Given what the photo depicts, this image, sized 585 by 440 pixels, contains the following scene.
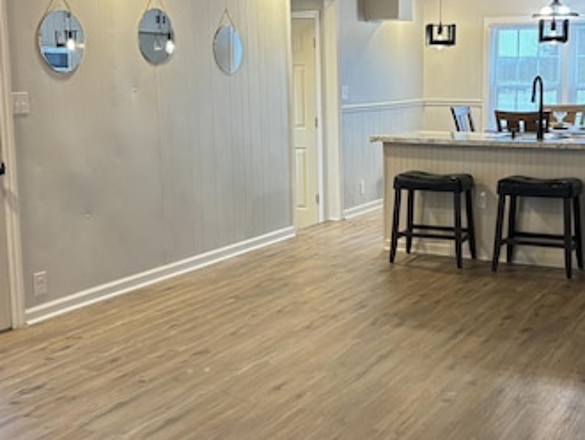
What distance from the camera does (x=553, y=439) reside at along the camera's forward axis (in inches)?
119

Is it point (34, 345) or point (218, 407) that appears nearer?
point (218, 407)

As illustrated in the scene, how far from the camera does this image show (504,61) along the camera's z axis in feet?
29.8

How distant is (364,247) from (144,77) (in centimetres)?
228

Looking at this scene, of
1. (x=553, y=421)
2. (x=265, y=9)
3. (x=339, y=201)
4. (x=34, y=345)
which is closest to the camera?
(x=553, y=421)

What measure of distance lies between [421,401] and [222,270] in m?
2.75

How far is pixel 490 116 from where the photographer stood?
9.24m

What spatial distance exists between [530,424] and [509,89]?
21.6ft

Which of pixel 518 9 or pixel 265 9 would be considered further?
pixel 518 9

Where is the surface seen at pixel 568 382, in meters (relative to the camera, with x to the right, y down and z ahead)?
(1.25, 0.74, 3.58)

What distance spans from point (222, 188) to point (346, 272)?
1.16 metres

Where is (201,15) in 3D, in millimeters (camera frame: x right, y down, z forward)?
(-643, -1462, 5815)

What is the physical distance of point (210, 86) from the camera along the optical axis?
5.95 metres

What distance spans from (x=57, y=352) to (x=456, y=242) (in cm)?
285

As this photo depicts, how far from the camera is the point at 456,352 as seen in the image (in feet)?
13.2

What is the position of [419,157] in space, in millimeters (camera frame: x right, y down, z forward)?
(994, -493, 6249)

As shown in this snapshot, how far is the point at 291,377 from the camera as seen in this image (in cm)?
378

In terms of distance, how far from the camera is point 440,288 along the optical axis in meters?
5.27

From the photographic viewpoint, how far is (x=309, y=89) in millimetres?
7596

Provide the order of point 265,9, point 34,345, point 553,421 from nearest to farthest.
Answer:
point 553,421, point 34,345, point 265,9

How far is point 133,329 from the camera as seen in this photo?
15.2 feet

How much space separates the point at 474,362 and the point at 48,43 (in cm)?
294

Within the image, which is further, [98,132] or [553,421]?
[98,132]
